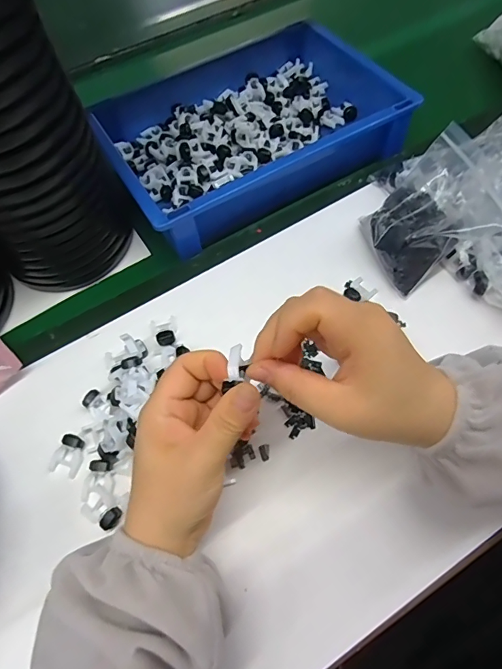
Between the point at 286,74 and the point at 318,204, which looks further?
the point at 286,74

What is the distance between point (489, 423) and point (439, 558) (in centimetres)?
11.8

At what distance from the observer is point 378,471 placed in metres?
0.322

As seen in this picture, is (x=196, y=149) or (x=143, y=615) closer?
(x=143, y=615)

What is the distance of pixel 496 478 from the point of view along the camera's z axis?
0.230m

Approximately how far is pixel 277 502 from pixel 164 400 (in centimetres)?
12.7

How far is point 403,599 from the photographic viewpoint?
29.0 centimetres

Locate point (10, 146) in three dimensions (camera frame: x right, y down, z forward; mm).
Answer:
(-168, -132, 304)

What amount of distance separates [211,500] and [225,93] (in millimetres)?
479

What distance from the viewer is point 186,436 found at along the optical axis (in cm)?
25.3

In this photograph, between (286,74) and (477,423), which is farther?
(286,74)

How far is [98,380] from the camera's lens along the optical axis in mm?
367

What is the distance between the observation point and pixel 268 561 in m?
0.302

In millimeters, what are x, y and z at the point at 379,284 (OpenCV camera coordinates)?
(120, -46, 403)

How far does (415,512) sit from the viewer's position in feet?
1.010

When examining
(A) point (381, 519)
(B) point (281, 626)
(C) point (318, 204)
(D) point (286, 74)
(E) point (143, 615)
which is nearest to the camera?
(E) point (143, 615)

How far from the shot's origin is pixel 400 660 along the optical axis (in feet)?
1.306

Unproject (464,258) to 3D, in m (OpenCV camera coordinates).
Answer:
(0.192, -0.068, 0.392)

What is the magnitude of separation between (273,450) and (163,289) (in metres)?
0.186

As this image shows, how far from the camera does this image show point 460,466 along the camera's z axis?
242mm

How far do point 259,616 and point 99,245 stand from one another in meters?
0.350

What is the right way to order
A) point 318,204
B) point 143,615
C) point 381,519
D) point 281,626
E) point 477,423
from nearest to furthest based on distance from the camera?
point 143,615
point 477,423
point 281,626
point 381,519
point 318,204

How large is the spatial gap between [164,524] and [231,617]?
95 millimetres
